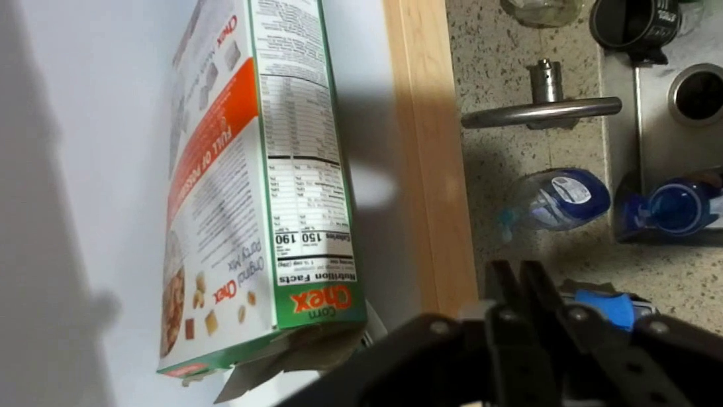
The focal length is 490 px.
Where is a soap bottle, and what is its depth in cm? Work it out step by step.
Location: (558, 199)
Endpoints: (547, 170), (558, 230)
Size in the image = √((558 - 547)² + (230 - 170)²) = 61 px
Real size ≈ 11.3 cm
Depth = focal length × real size / size in the image = 490 × 11.3 / 61 = 90.8 cm
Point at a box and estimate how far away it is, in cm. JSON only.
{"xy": [263, 302], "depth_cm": 28.1}
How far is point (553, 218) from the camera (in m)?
0.88
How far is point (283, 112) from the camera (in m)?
0.30
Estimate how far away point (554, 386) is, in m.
0.09
